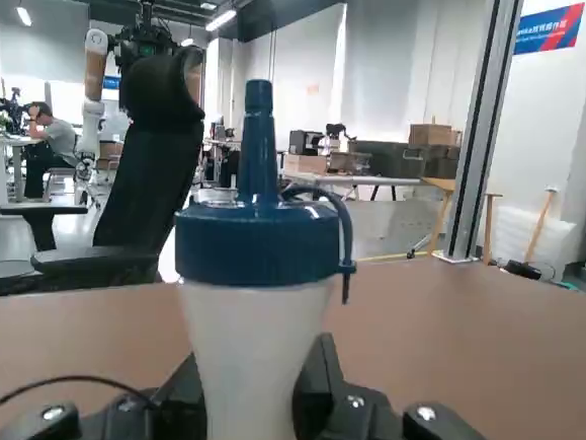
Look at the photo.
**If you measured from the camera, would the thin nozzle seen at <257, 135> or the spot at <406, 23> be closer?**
The thin nozzle seen at <257, 135>

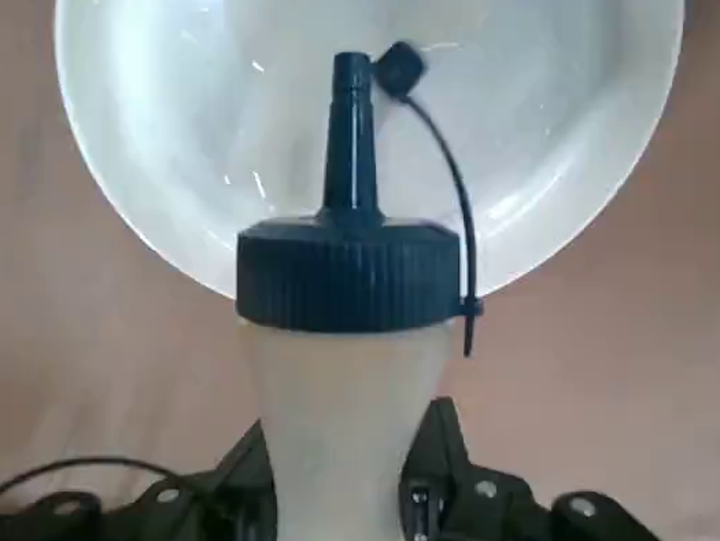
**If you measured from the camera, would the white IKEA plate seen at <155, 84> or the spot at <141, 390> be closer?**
The white IKEA plate seen at <155, 84>

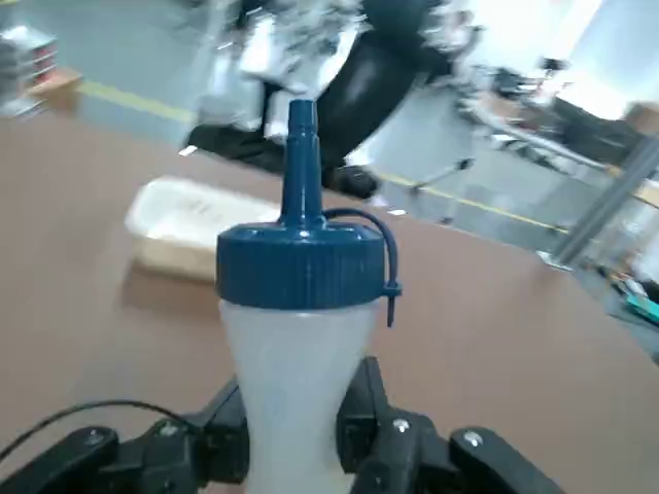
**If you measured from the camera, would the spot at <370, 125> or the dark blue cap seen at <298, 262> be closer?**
The dark blue cap seen at <298, 262>

